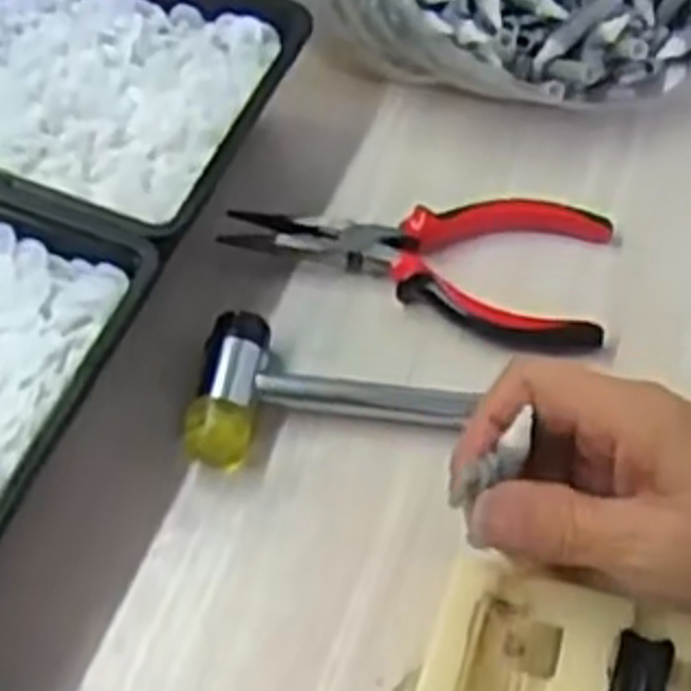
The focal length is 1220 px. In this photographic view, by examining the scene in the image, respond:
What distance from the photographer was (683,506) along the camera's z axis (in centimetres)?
37.2

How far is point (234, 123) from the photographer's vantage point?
501 millimetres

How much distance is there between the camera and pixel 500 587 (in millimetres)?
411

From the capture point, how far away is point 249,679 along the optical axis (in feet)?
1.386

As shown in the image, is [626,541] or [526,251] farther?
[526,251]

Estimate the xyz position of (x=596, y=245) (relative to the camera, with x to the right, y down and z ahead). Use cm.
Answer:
(10.8, -4.3, 51.4)

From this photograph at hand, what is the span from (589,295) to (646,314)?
0.025 meters

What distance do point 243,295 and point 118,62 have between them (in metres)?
0.121

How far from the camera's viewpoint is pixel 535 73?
534mm

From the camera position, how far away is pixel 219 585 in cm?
44.4

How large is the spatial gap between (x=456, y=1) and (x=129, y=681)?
30.2cm

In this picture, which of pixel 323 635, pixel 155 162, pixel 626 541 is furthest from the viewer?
pixel 155 162

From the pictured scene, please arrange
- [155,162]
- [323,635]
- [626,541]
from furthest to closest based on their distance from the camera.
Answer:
[155,162], [323,635], [626,541]

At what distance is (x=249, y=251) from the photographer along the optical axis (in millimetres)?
513

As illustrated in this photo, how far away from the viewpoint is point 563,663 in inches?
15.51

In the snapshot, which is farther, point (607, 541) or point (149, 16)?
point (149, 16)

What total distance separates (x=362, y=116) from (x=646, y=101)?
5.64 inches

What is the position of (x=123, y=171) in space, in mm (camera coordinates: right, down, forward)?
(-90, -72, 507)

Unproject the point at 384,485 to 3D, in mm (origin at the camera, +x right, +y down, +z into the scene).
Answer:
(15, 51, 460)

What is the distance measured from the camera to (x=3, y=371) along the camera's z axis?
0.443 m

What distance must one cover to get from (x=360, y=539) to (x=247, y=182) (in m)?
0.166

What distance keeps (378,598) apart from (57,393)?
0.131 metres
